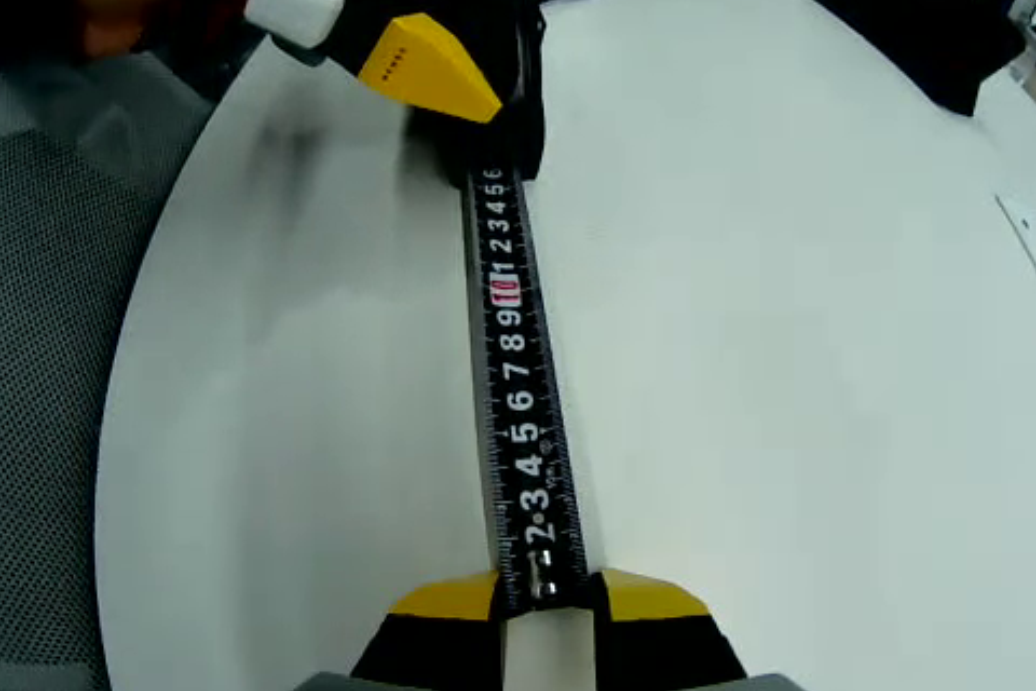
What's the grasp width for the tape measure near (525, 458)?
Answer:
2.4 cm or so.
